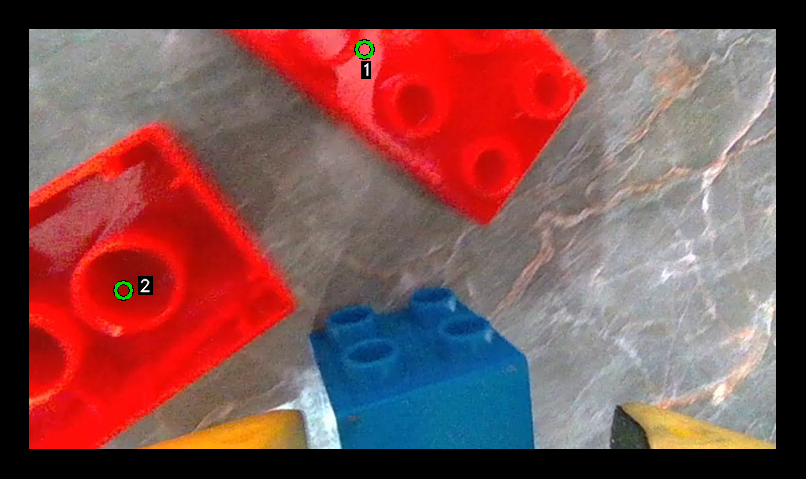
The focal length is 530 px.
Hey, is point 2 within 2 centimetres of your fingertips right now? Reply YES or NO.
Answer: NO.
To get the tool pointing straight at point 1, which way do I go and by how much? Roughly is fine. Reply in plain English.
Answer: Pointing the fingers straight at point 1 calls for a shift of 1 centimetre left and 6 centimetres up.
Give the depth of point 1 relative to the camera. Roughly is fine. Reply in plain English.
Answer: The z-distance from the camera to point 1 is 8 centimetres.
